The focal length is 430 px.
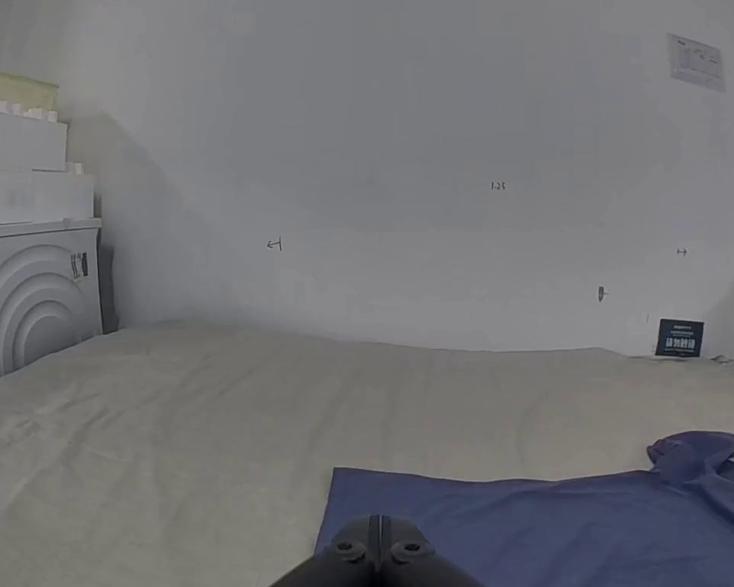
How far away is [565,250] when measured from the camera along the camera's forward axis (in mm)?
1164

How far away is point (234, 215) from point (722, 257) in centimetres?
156.0

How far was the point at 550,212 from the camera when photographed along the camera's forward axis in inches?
45.56

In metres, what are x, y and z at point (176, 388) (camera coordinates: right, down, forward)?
(-0.366, 0.176, 0.763)

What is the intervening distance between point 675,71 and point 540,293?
86.6 cm

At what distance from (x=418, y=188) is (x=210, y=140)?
0.67 meters

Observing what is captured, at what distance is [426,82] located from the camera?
3.798 ft

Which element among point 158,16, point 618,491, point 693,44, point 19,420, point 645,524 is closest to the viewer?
point 645,524

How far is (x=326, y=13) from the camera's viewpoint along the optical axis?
1165mm

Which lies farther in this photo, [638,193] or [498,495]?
[638,193]

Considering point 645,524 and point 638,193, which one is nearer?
point 645,524

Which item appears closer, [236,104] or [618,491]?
[618,491]

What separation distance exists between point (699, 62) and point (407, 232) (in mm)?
1139

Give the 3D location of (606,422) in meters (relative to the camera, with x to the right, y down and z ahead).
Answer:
(0.428, 0.224, 0.672)

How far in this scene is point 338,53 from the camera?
46.46 inches

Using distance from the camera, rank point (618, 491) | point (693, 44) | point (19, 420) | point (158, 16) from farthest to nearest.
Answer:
point (158, 16), point (693, 44), point (19, 420), point (618, 491)

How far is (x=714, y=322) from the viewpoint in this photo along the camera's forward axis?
110.8 centimetres

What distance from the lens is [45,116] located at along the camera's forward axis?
99.8 cm

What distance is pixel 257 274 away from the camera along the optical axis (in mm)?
1307

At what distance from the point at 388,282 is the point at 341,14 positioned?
84.5cm

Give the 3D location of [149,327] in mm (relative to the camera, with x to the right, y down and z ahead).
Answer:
(-661, 93, 1211)

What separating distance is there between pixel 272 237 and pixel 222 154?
0.32 m

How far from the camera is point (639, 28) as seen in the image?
3.353 feet
